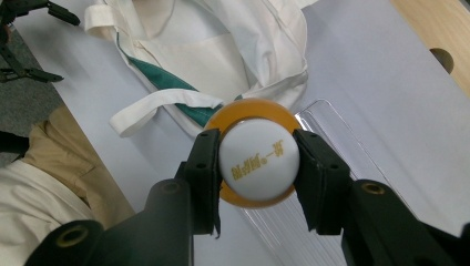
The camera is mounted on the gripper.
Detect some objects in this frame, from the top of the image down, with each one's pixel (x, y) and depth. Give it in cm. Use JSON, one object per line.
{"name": "white canvas tote bag", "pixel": [194, 58], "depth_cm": 36.2}
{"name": "clear plastic tray", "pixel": [283, 226], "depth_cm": 35.2}

